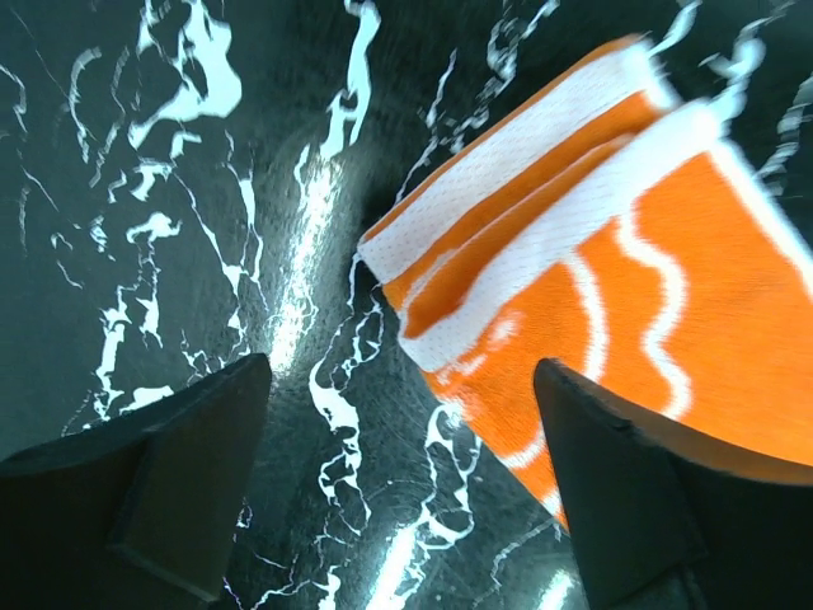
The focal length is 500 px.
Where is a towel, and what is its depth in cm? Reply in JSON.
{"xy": [602, 235], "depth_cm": 16.4}
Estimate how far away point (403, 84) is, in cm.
17.5
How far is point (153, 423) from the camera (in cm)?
9.0
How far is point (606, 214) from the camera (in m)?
0.161
